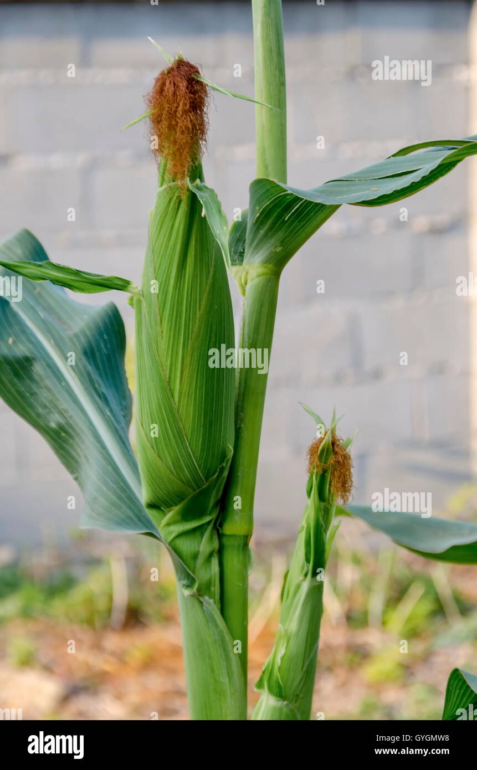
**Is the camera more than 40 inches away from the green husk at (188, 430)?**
no

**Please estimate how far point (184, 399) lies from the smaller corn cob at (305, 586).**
~5.5 inches

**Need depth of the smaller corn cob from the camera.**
~23.8 inches

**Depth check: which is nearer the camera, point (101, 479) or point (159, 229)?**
point (159, 229)

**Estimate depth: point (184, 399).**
~22.1 inches

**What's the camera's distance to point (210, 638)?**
~23.3 inches

